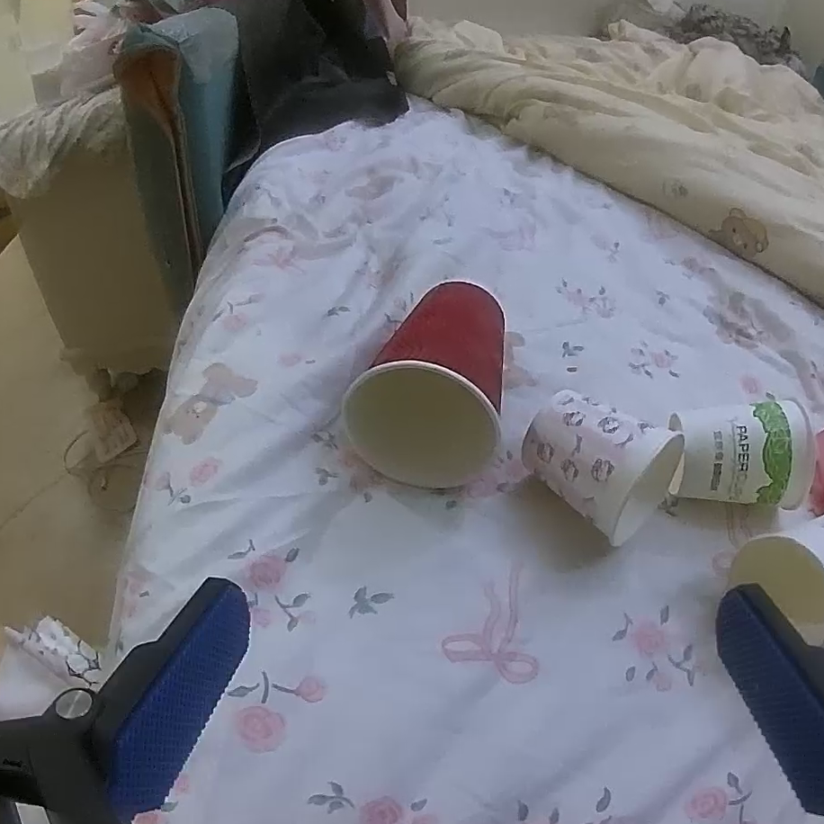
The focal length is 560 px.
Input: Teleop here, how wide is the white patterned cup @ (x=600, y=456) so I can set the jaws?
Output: 5.6 cm
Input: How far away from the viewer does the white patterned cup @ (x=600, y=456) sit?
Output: 27.4 cm
